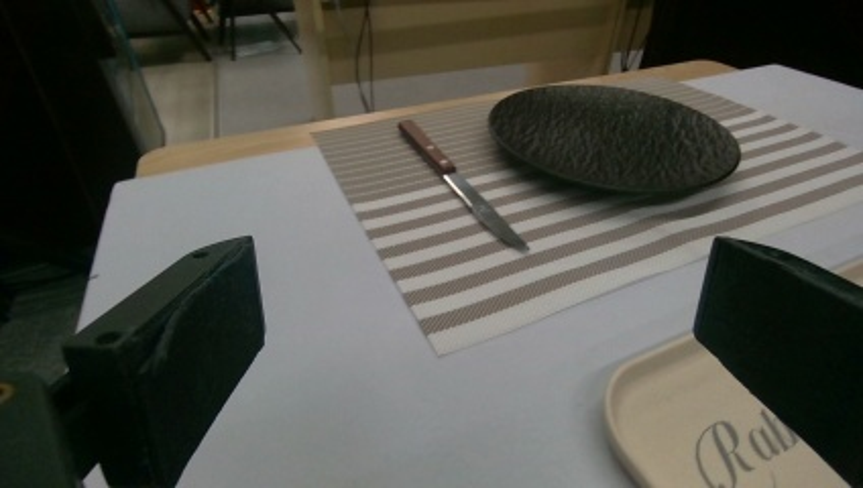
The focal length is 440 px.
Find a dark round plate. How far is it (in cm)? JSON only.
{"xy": [613, 137], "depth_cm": 40.6}
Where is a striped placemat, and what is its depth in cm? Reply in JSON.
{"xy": [481, 289], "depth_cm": 26.4}
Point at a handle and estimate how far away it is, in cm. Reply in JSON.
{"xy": [432, 155], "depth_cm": 37.4}
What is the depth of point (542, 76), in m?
2.129
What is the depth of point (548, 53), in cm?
178.6
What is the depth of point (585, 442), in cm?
19.2
